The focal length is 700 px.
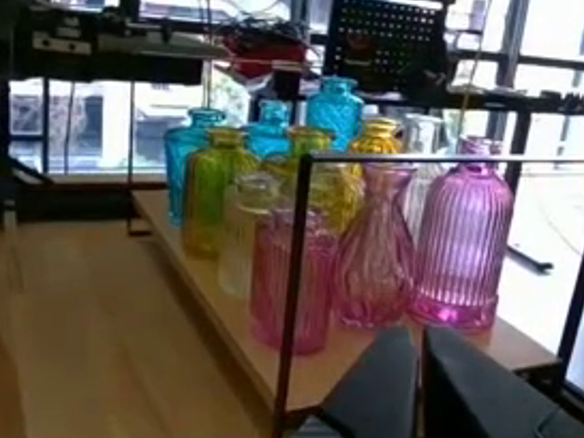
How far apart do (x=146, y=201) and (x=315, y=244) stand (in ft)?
1.040

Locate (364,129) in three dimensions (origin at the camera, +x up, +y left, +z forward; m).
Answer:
(0.078, -0.064, 0.603)

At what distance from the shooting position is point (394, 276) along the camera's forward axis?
0.437 m

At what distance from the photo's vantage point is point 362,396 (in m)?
0.077

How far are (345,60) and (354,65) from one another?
0.037 m

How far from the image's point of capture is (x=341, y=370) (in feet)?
1.310

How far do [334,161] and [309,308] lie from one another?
0.120 meters

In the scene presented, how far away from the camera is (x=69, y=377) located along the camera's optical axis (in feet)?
1.489

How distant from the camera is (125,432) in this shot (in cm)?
40.5

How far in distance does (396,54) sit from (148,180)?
1.903 m

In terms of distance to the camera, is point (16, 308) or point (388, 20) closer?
point (16, 308)

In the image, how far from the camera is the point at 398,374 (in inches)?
3.27

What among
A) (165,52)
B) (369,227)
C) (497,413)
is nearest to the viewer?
(497,413)

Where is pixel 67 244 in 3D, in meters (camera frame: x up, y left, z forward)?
(-0.025, 0.211, 0.676)

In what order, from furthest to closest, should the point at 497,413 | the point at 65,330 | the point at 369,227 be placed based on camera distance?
1. the point at 65,330
2. the point at 369,227
3. the point at 497,413

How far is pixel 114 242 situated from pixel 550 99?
110.31 inches

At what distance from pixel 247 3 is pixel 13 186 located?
2.873 metres

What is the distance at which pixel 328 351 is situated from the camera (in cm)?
41.9

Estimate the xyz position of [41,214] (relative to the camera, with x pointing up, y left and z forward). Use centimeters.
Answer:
(0.4, 25.2, 72.6)

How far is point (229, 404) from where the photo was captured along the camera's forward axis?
440 mm

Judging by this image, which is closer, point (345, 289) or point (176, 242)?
point (345, 289)

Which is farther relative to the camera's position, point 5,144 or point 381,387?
point 5,144

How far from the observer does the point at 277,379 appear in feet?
1.277
